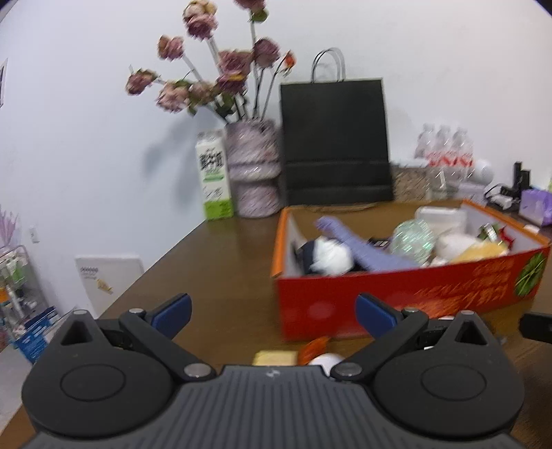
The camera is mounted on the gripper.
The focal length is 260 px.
the surface at (421, 248) / the yellow block at pixel (274, 357) distance = 224 millimetres
the surface at (190, 124) / the surface at (315, 59) distance = 412 millimetres
the surface at (355, 284) / the surface at (209, 204) distance = 541 millimetres
the surface at (286, 240) / the surface at (291, 330) distance = 107 millimetres
foreground pick, the surface at (209, 204) vs the surface at (291, 330) = the surface at (291, 330)
camera-to-yellow block at pixel (274, 357) distance = 191 millimetres
the surface at (190, 124) or the surface at (355, 284) farther away = the surface at (190, 124)
camera range gap the surface at (315, 59) over the surface at (421, 248) = 296 millimetres
